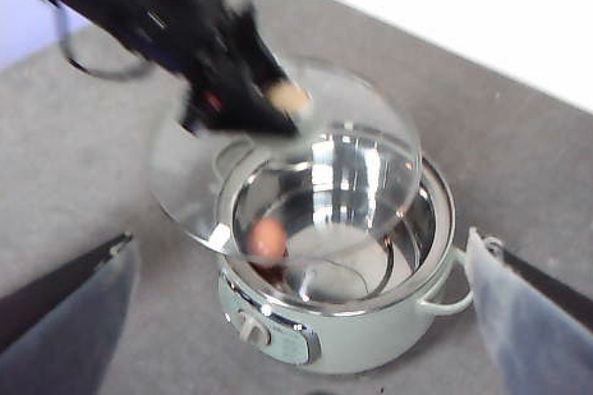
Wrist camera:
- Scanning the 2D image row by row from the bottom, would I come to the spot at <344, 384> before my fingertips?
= yes
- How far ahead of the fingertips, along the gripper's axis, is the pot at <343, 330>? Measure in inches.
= 11.5
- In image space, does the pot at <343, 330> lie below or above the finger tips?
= below
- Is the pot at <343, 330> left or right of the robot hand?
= right
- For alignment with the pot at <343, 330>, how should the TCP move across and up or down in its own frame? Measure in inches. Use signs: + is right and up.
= [1.1, -10.5]
